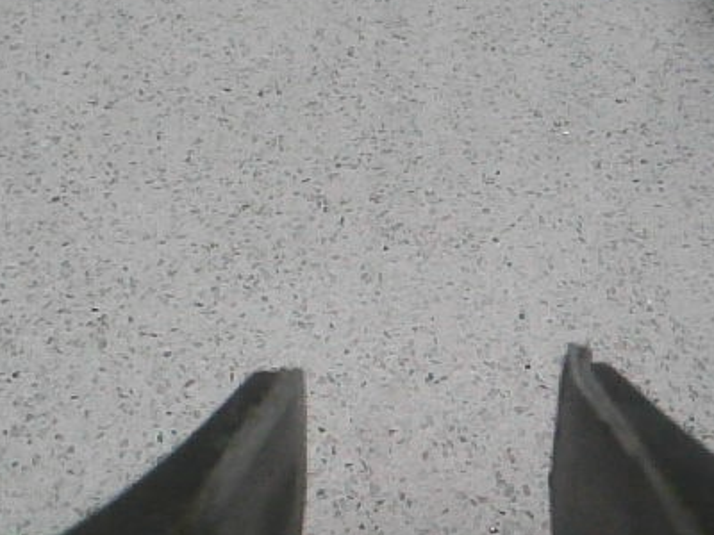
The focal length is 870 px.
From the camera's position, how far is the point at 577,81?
36.7 centimetres

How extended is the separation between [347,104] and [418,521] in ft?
0.562

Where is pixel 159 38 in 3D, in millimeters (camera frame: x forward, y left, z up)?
(377, 84, 98)

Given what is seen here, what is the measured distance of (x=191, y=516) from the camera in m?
0.081

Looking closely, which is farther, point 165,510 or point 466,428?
point 466,428

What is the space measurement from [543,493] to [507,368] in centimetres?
4.3

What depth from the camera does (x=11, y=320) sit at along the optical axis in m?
0.303

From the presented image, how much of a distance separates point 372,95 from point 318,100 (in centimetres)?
2.2

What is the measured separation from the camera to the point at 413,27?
1.260 feet

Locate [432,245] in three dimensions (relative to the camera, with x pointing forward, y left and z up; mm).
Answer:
(319, -28, 8)

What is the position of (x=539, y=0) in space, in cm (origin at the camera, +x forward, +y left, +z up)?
(39.5, -8.5, 12.4)

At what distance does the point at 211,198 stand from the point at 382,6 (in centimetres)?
12.9

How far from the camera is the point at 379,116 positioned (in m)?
0.354

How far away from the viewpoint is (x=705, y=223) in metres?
0.325

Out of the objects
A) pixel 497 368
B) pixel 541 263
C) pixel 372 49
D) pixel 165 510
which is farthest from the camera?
pixel 372 49

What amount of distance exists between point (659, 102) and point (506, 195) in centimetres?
8.7

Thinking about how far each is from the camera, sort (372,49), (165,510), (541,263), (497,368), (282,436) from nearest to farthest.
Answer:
1. (165,510)
2. (282,436)
3. (497,368)
4. (541,263)
5. (372,49)

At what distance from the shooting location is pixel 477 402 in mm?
286

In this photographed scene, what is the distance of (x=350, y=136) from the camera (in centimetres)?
34.8

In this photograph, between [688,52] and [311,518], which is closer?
[311,518]

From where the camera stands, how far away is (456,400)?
0.287 m

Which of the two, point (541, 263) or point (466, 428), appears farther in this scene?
point (541, 263)

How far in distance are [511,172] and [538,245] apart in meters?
0.036
